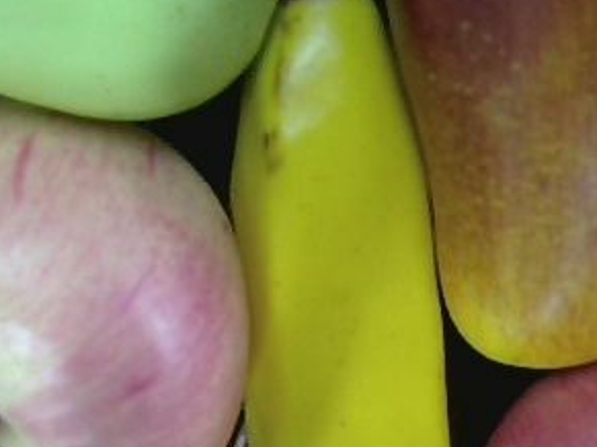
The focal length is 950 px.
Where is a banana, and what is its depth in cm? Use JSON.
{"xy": [347, 435], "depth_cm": 16.5}
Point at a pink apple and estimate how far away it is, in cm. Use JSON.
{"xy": [15, 271], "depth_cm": 13.6}
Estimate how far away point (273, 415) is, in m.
0.17
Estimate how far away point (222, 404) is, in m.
0.16
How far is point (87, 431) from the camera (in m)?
0.14
